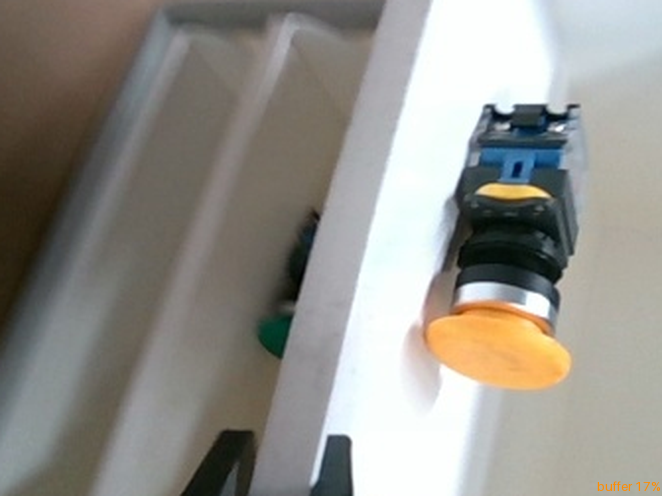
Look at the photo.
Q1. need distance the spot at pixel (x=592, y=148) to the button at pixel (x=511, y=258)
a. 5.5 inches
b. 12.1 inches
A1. a

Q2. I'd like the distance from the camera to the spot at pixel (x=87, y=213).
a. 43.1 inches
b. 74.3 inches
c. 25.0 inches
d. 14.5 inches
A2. d

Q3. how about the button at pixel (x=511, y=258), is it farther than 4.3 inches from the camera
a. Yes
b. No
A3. a

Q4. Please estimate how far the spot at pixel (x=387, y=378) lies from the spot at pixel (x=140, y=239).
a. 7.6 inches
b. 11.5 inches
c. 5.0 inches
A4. a

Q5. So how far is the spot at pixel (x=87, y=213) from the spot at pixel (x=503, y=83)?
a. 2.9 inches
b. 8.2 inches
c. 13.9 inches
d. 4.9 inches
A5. b

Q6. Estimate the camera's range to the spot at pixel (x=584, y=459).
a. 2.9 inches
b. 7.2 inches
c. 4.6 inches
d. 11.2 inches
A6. d

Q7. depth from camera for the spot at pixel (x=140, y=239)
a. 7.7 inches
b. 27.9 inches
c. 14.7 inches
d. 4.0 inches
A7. c

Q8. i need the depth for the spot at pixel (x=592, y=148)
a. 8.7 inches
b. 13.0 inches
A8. b

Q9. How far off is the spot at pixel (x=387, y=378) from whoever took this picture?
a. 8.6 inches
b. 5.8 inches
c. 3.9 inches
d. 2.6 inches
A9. a

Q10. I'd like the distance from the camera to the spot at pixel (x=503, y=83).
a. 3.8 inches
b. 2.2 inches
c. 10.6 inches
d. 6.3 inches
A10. c

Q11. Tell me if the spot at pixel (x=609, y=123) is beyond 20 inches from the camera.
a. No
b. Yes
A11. a

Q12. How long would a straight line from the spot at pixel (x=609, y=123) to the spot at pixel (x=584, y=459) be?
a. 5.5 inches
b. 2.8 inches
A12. a

